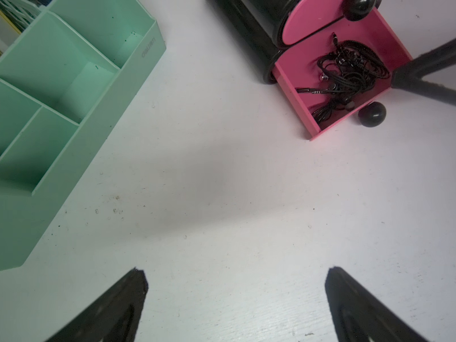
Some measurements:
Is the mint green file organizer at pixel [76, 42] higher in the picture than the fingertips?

yes

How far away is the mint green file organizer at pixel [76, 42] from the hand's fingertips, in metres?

0.291

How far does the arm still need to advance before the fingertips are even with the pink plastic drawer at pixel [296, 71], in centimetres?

24.8

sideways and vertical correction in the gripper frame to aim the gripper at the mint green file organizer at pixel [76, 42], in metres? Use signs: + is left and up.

(0.185, 0.111)

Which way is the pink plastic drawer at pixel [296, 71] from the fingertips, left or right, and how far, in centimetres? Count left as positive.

-8.7

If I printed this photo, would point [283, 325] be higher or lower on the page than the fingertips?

lower

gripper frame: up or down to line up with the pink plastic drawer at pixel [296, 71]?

up

